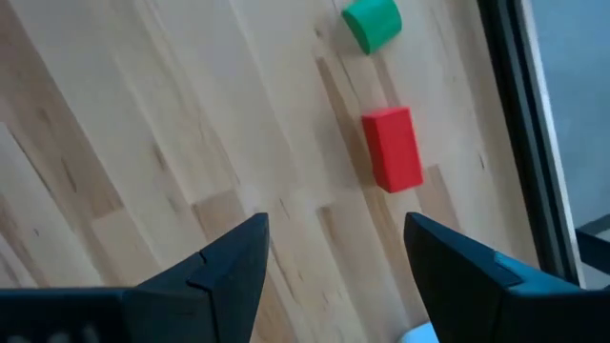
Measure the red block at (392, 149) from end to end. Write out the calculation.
True span ~ 6.3 cm
Endpoints: (384, 109), (401, 190)
Span in pixels = sqrt((401 - 384)**2 + (190 - 109)**2) = 83 px
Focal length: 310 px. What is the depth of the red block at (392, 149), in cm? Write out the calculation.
Distance from the camera = focal length * true span / span in pixels = 310 * 6.3 / 83 = 23.5 cm
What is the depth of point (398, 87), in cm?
25.3
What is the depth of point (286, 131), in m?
0.247
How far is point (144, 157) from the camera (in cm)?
23.4
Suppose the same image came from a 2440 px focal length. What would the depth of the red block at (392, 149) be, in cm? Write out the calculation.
Distance from the camera = focal length * true span / span in pixels = 2440 * 6.3 / 83 = 185.2 cm
